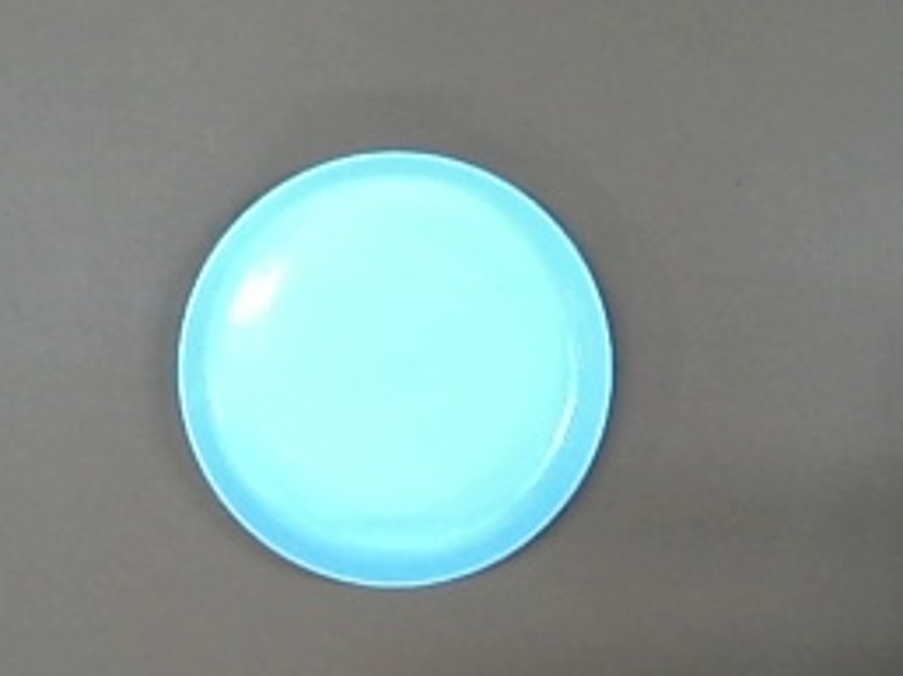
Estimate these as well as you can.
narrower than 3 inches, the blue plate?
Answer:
No.
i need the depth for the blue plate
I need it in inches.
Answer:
Roughly 23.4 inches.
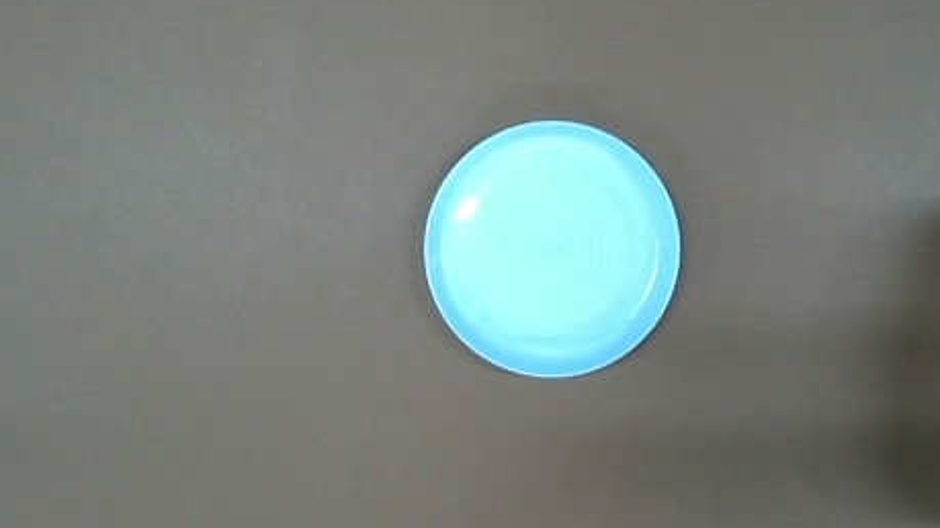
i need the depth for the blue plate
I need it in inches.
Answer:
Roughly 23.2 inches.
